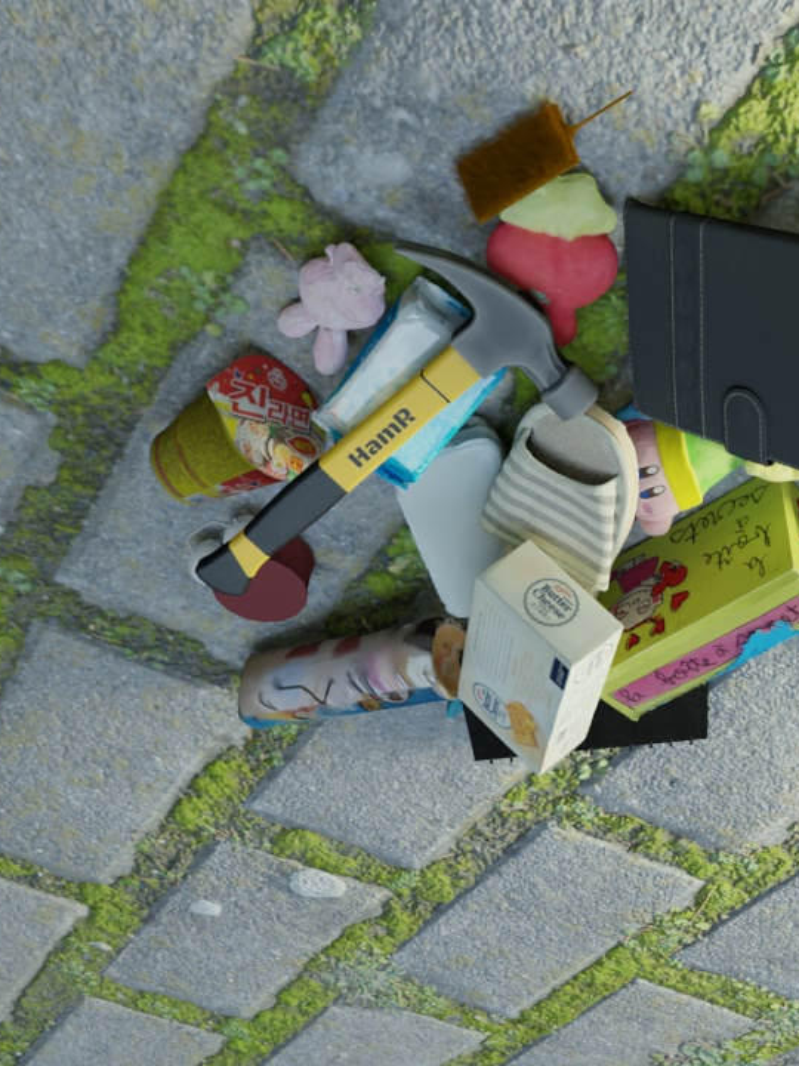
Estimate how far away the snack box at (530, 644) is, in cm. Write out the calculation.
Opposite edges: (473, 593), (597, 707)
Physical size ≈ 13.4 cm
Size in the image = sqrt((597 - 473)^2 + (707 - 593)^2) = 168 px
Focal length ≈ 1360 px
Distance from the camera = focal length * physical size / size in the image = 1360 * 13.4 / 168 = 108.5 cm
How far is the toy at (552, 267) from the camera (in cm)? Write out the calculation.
Opposite edges: (515, 201), (600, 297)
Physical size ≈ 8.9 cm
Size in the image = sqrt((600 - 515)^2 + (297 - 201)^2) = 128 px
Distance from the camera = focal length * physical size / size in the image = 1360 * 8.9 / 128 = 94.6 cm
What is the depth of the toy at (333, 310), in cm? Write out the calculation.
Opposite edges: (354, 246), (286, 336)
Physical size ≈ 8.1 cm
Size in the image = sqrt((354 - 286)^2 + (336 - 246)^2) = 113 px
Distance from the camera = focal length * physical size / size in the image = 1360 * 8.1 / 113 = 97.5 cm
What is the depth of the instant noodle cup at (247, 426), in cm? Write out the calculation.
Opposite edges: (166, 491), (307, 384)
Physical size ≈ 13.6 cm
Size in the image = sqrt((307 - 166)^2 + (491 - 384)^2) = 177 px
Distance from the camera = focal length * physical size / size in the image = 1360 * 13.6 / 177 = 104.5 cm
